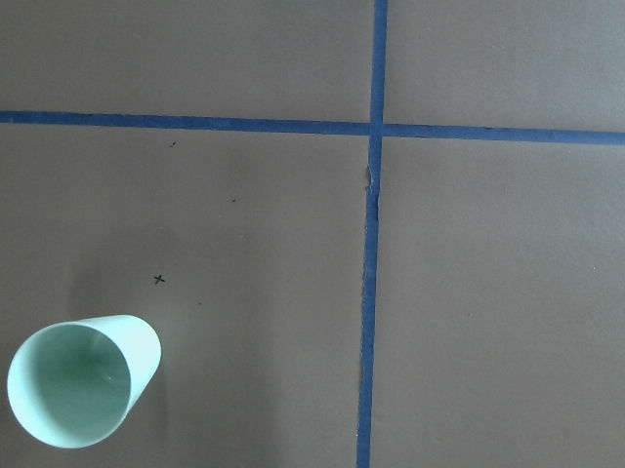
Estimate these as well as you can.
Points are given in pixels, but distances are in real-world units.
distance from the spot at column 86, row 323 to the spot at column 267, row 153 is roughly 17 cm
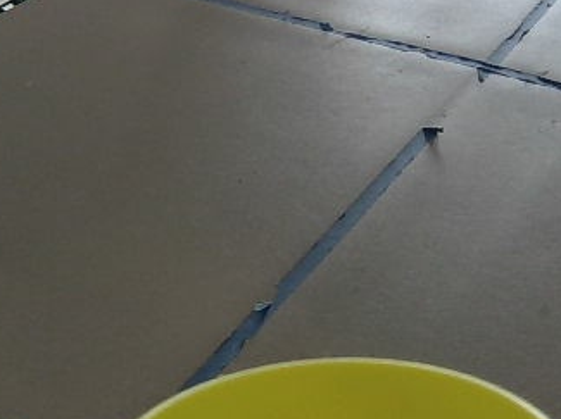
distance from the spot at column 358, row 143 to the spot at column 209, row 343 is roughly 18 cm
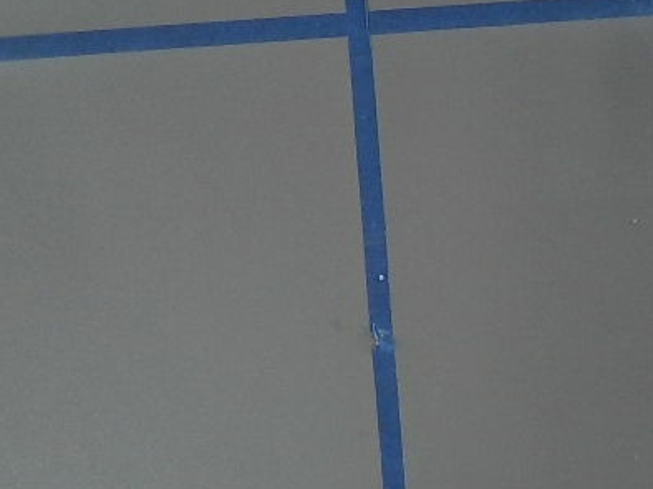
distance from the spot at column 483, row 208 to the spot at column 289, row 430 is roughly 13 cm
